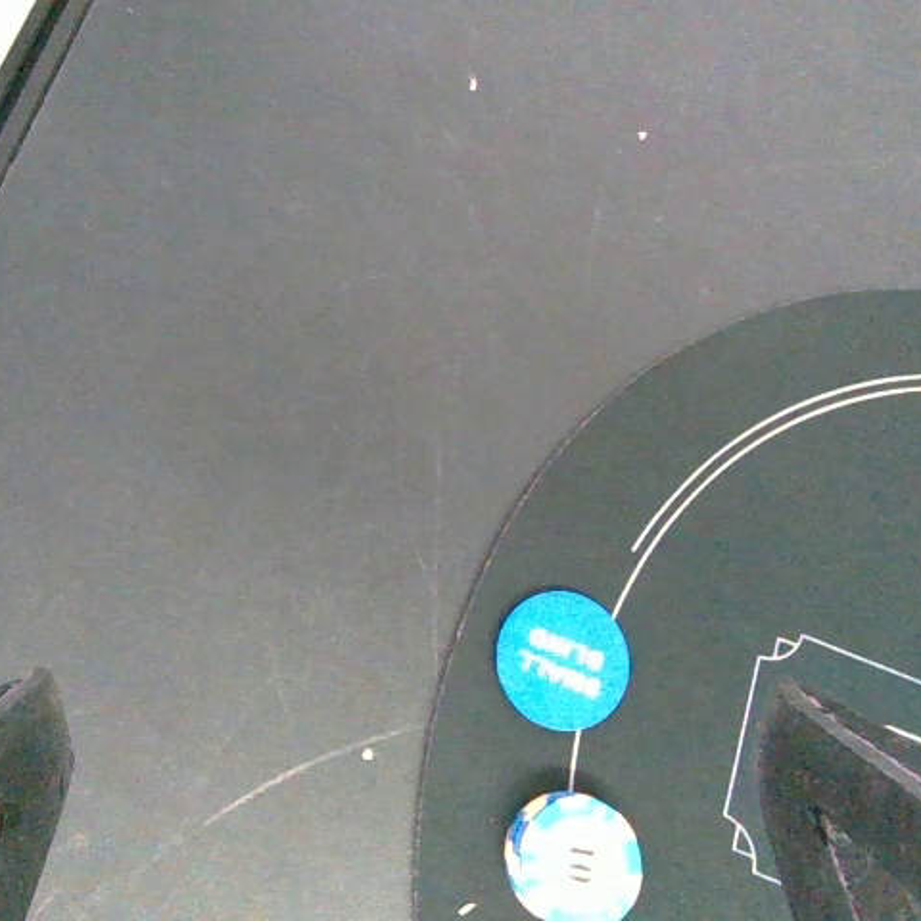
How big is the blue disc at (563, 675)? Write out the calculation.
True size ≈ 4.7 cm
Edges: (563, 591), (563, 730)
Size in the image = 730 - 591 = 139 px
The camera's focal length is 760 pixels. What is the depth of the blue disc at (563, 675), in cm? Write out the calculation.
Distance from the camera = focal length · true size / size in the image = 760 · 4.7 / 139 = 25.7 cm
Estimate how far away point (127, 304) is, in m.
0.30
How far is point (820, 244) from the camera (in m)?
0.35
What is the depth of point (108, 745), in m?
0.25
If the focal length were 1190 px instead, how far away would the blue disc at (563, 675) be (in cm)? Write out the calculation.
Distance from the camera = focal length · true size / size in the image = 1190 · 4.7 / 139 = 40.2 cm
